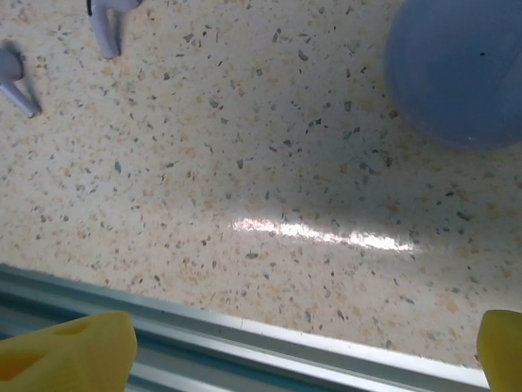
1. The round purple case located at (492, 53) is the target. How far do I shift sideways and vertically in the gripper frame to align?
4.6 cm to the right / 6.3 cm up
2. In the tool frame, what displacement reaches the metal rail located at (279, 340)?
1.0 cm to the left / 5.3 cm down / 4.4 cm forward
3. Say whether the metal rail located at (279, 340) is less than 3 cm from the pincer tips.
nope
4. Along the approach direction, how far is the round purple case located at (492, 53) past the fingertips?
around 2.8 cm
